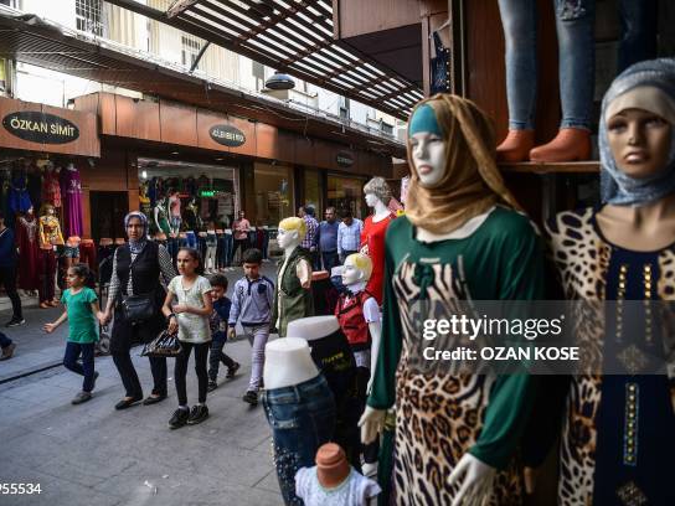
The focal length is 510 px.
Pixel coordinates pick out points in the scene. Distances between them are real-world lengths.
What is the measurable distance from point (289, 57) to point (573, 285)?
6283 millimetres

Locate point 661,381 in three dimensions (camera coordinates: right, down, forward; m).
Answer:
(0.94, 0.37, 1.47)

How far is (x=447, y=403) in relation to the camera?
1.75 m

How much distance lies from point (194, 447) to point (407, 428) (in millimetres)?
3045

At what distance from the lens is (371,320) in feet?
12.5

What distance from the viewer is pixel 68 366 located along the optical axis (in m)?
5.51

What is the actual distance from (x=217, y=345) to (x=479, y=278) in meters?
4.67

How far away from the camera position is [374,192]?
17.8ft

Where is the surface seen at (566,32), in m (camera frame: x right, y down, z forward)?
(0.88, -0.84, 1.94)

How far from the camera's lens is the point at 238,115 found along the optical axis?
15546 mm

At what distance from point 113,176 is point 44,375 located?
26.9 ft

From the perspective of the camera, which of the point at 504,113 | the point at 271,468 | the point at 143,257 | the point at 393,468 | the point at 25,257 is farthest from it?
the point at 25,257

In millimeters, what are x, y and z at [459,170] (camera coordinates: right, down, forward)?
(418, -282, 1734)

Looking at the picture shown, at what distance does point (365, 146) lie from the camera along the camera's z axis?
2301 cm

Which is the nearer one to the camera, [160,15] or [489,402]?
[489,402]

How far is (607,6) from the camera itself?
93.7 inches

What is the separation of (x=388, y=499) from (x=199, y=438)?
2.92m

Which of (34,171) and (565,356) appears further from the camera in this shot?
(34,171)

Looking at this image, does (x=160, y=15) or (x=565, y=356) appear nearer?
(x=565, y=356)

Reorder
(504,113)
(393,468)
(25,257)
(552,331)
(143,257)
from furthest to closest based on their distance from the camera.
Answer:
(25,257) → (143,257) → (504,113) → (393,468) → (552,331)

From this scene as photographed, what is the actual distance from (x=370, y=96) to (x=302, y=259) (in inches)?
205

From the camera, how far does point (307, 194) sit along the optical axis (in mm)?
21209

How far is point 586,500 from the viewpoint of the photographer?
5.22 ft
